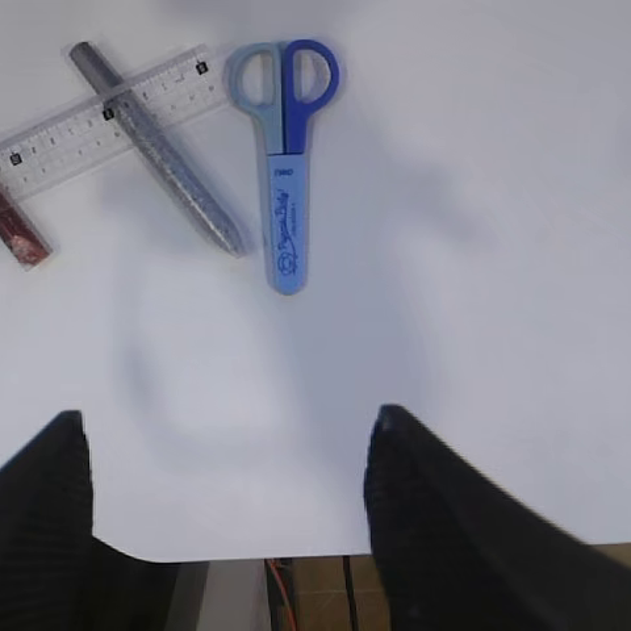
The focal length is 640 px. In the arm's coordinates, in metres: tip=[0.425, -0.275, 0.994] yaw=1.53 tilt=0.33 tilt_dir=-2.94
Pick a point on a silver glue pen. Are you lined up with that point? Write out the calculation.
Silver glue pen: pixel (137, 121)
Spot straight below the gripper: (250, 297)
Offset right in the image: about -0.055 m
Offset up in the image: about 0.086 m
Image right, in the arm's axes = (cos(yaw), sin(yaw)) = (cos(1.53), sin(1.53)) = (0.041, 0.999)
Image up, in the arm's axes = (-sin(yaw), cos(yaw)) = (-0.999, 0.041)
Move = offset right * image right + offset up * image up = -0.055 * (0.041, 0.999) + 0.086 * (-0.999, 0.041) = (-0.088, -0.051) m
Goal = tip + move = (0.425, -0.275) + (-0.088, -0.051) = (0.337, -0.326) m
Distance to move = sqrt((-0.088)^2 + (-0.051)^2) = 0.102 m
Lined up (within 0.02 m)? 0.102 >= 0.02, so no
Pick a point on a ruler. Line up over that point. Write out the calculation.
Ruler: pixel (75, 138)
Spot straight below the gripper: (250, 297)
Offset right in the image: about -0.085 m
Offset up in the image: about 0.078 m
Image right, in the arm's axes = (cos(yaw), sin(yaw)) = (cos(1.53), sin(1.53)) = (0.041, 0.999)
Image up, in the arm's axes = (-sin(yaw), cos(yaw)) = (-0.999, 0.041)
Move = offset right * image right + offset up * image up = -0.085 * (0.041, 0.999) + 0.078 * (-0.999, 0.041) = (-0.081, -0.082) m
Goal = tip + move = (0.425, -0.275) + (-0.081, -0.082) = (0.344, -0.357) m
Distance to move = sqrt((-0.081)^2 + (-0.082)^2) = 0.115 m
Lined up before the move (within 0.02 m)? 0.115 >= 0.02, so no
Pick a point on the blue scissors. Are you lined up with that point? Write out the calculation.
Blue scissors: pixel (283, 118)
Spot straight below the gripper: (250, 297)
Offset right in the image: about 0.015 m
Offset up in the image: about 0.088 m
Image right, in the arm's axes = (cos(yaw), sin(yaw)) = (cos(1.53), sin(1.53)) = (0.041, 0.999)
Image up, in the arm's axes = (-sin(yaw), cos(yaw)) = (-0.999, 0.041)
Move = offset right * image right + offset up * image up = 0.015 * (0.041, 0.999) + 0.088 * (-0.999, 0.041) = (-0.087, 0.019) m
Goal = tip + move = (0.425, -0.275) + (-0.087, 0.019) = (0.338, -0.256) m
Distance to move = sqrt((-0.087)^2 + 0.019^2) = 0.089 m
Lined up (within 0.02 m)? 0.089 >= 0.02, so no
